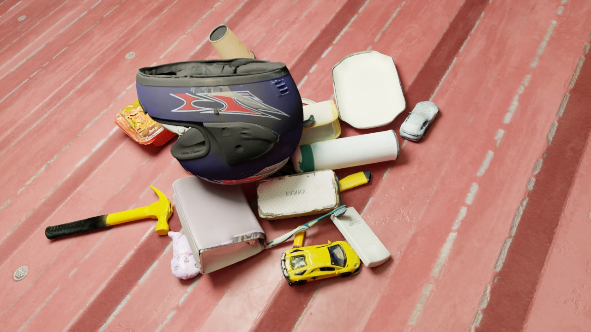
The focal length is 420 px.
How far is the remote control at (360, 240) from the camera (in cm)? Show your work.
Opposite edges: (343, 214), (381, 264)
Real size across the view ≈ 12.3 cm
Size in the image = √((381 - 343)² + (264 - 214)²) = 63 px
Distance from the camera = focal length × real size / size in the image = 420 × 12.3 / 63 = 82.0 cm
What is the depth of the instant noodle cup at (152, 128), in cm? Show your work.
Opposite edges: (115, 118), (187, 129)
Real size across the view ≈ 19.2 cm
Size in the image = √((187 - 115)² + (129 - 118)²) = 73 px
Distance from the camera = focal length × real size / size in the image = 420 × 19.2 / 73 = 110.5 cm
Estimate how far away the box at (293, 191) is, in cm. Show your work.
Opposite edges: (257, 201), (339, 190)
Real size across the view ≈ 17.2 cm
Size in the image = √((339 - 257)² + (201 - 190)²) = 83 px
Distance from the camera = focal length × real size / size in the image = 420 × 17.2 / 83 = 87.0 cm
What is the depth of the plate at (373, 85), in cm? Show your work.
Opposite edges: (368, 50), (368, 128)
Real size across the view ≈ 19.4 cm
Size in the image = 128 - 50 = 78 px
Distance from the camera = focal length × real size / size in the image = 420 × 19.4 / 78 = 104.5 cm
